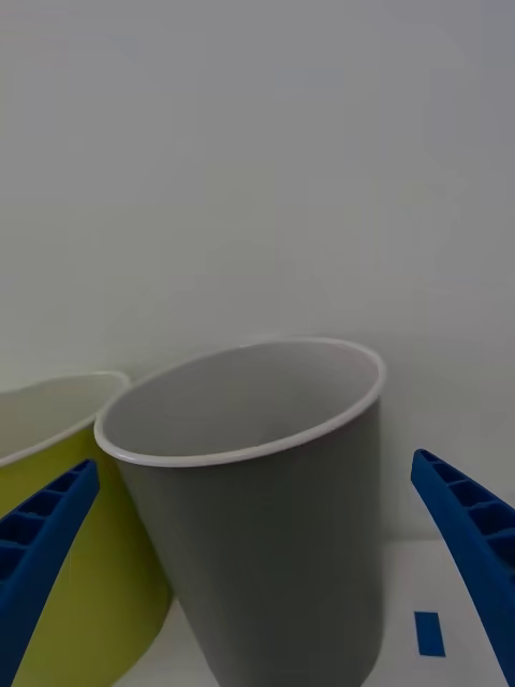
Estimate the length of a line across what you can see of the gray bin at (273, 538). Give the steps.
Real size ≈ 16.2 cm
Opposite edges: (140, 513), (379, 513)
Apparent size = 379 - 140 = 239 px
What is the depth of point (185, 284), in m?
0.392
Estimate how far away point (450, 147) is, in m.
0.317
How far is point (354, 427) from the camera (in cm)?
23.6
